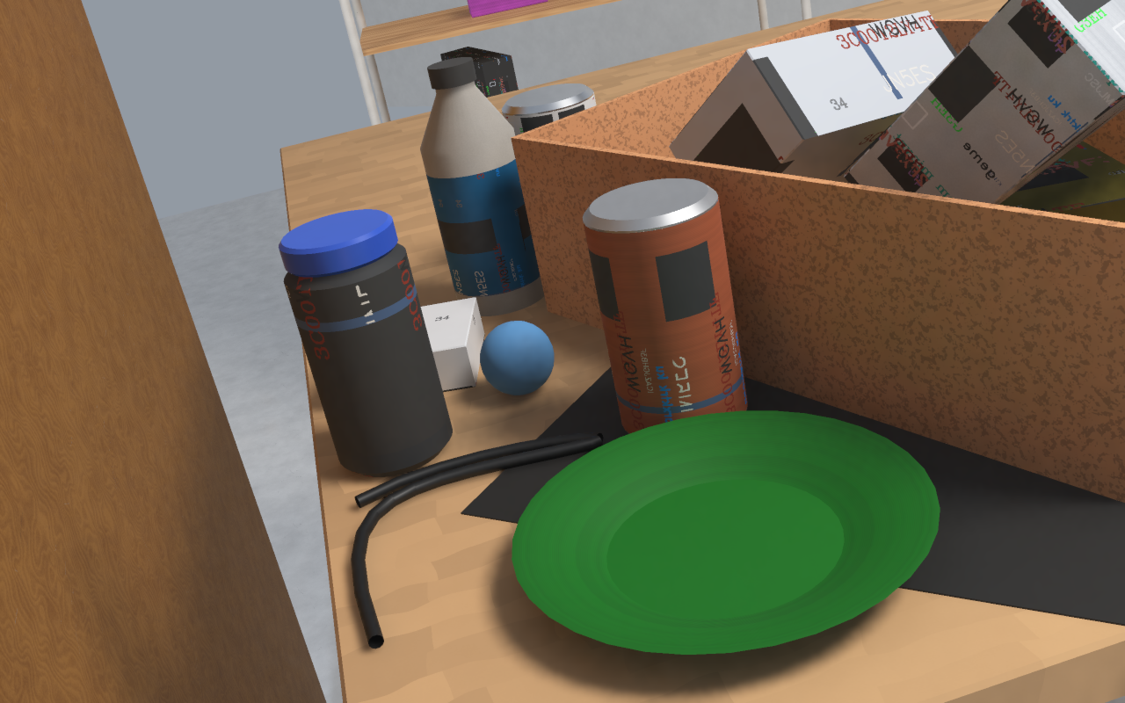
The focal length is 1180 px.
Q: From where this photo was taken, how far away is the ball seen at (517, 358)?
A: About 656 millimetres.
Q: How far from the camera would you say the bottle seen at (478, 194) is?
A: About 765 millimetres.
Q: So how far is the jar seen at (366, 342) from point (710, 632)?
A: About 238 millimetres.
Q: What margin of depth does the jar seen at (366, 342) have over point (710, 632)?
A: About 146 millimetres.
